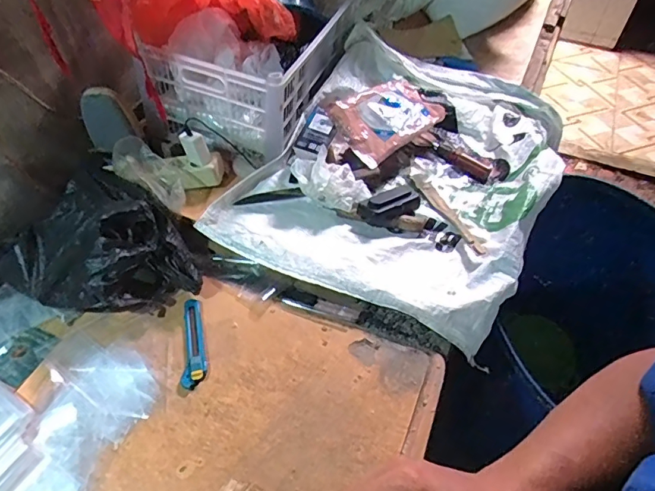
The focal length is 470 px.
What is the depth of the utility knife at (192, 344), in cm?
68.0
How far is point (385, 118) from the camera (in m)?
0.855
